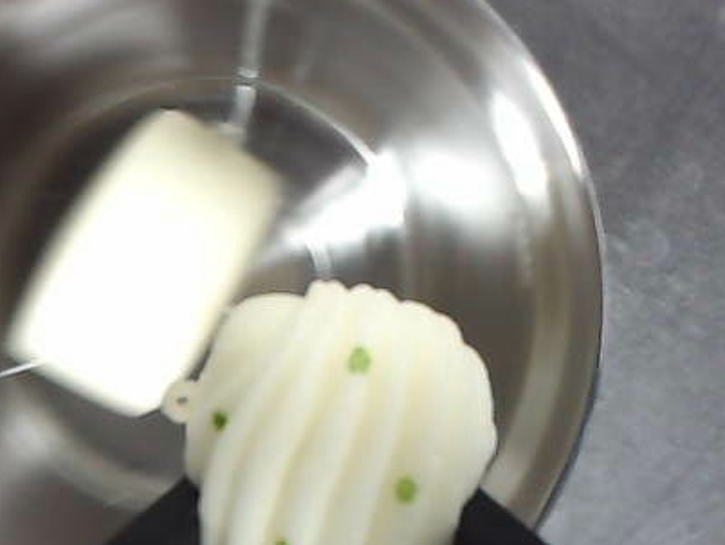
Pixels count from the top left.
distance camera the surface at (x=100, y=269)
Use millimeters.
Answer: Maybe 160 mm.
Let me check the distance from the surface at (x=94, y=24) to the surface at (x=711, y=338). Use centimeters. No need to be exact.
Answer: They're about 25 cm apart.
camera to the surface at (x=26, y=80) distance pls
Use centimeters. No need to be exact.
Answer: That's 17 cm.
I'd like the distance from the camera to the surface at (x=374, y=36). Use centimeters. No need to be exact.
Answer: Its depth is about 18 cm.
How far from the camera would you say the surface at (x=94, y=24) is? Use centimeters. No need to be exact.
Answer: 17 cm or so.
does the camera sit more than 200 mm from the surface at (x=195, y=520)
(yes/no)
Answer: No.
